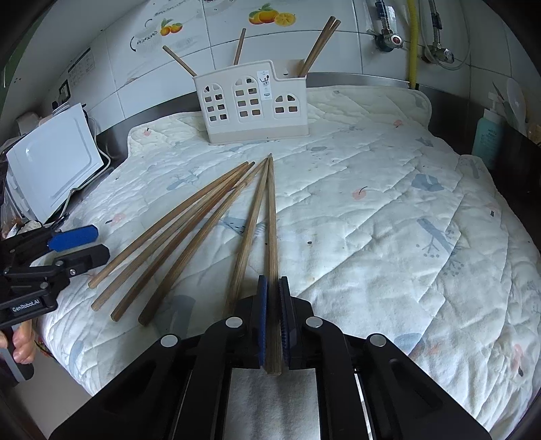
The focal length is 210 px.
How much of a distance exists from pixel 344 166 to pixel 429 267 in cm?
15.8

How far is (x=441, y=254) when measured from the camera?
118mm

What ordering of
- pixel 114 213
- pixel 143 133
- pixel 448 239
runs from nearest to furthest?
pixel 448 239 → pixel 114 213 → pixel 143 133

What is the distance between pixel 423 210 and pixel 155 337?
239 millimetres

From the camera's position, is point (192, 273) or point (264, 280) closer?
point (264, 280)

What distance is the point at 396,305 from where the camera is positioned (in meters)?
0.102

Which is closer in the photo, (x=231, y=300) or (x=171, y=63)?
(x=231, y=300)

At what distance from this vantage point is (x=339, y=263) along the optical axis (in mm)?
133

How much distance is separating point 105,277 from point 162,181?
172 millimetres

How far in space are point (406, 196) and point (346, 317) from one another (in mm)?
142

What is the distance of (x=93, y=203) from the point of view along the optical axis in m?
0.289

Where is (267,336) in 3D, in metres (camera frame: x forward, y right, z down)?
(0.100, -0.001, 0.056)

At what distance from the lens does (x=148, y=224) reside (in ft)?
0.661

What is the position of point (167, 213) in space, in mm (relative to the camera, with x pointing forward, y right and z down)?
(209, -112, -19)

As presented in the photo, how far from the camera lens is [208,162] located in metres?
0.295

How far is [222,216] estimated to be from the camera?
0.189m

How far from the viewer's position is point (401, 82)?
0.975 ft

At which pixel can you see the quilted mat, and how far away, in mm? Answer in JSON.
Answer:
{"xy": [372, 210], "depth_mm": 166}
